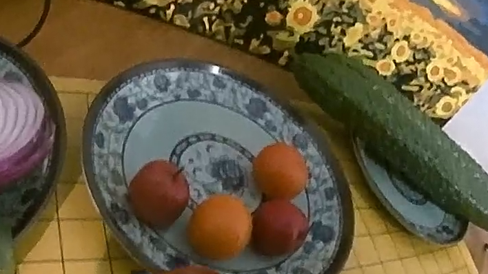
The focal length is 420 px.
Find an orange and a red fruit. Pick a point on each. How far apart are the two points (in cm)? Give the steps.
Orange: at (221, 224), depth ≈ 20.5 cm
Red fruit: at (160, 186), depth ≈ 20.3 cm
Gap in the image plane ≈ 3.5 cm
Depth gap = 20.5 - 20.3 = 0.2 cm
Distance = √(gap in the image plane² + depth gap²) = √(3.5² + 0.2²) = 3.5 cm
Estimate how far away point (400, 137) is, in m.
0.296
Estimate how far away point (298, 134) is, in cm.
30.1
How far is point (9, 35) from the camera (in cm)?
27.7
